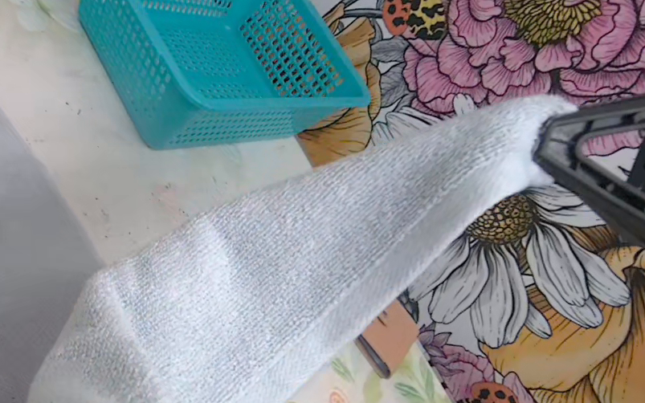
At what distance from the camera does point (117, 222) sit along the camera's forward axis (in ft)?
1.598

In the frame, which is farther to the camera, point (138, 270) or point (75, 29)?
point (75, 29)

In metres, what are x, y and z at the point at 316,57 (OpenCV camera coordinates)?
(-0.020, -0.180, 0.797)

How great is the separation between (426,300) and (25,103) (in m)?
0.592

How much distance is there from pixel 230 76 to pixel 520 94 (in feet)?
1.136

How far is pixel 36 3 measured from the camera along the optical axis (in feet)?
1.874

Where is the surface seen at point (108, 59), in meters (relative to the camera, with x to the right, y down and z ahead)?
(-0.235, -0.151, 0.580)

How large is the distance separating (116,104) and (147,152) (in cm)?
6.4

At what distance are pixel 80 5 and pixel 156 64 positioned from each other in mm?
161

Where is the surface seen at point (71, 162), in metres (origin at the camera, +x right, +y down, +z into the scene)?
(-0.237, -0.039, 0.484)

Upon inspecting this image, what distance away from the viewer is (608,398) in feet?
2.434

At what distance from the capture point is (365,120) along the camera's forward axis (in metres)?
0.863

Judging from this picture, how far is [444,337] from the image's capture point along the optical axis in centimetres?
82.6

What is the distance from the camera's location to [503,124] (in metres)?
0.235

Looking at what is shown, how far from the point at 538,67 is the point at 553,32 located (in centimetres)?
3.5

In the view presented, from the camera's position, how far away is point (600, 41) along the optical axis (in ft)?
2.388

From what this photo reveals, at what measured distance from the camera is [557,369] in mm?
764

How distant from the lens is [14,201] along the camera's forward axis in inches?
16.16

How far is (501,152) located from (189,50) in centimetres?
58.8
